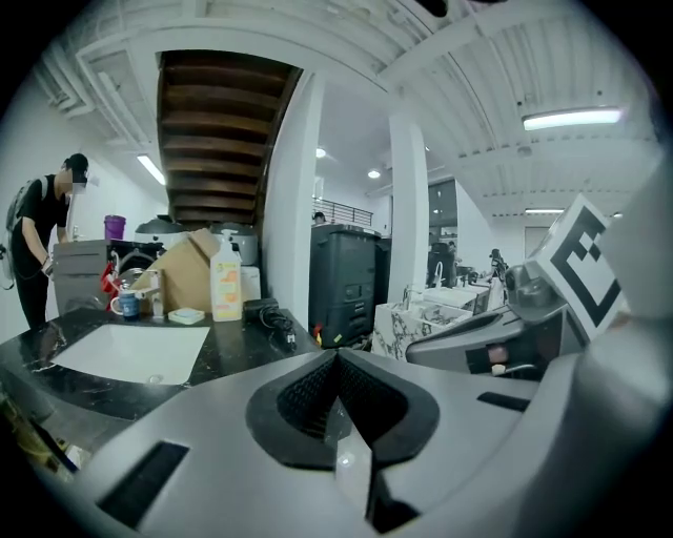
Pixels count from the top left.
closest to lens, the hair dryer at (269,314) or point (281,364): point (281,364)
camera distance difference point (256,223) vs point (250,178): 60.3 cm
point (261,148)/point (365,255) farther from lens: point (261,148)
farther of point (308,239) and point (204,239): point (308,239)
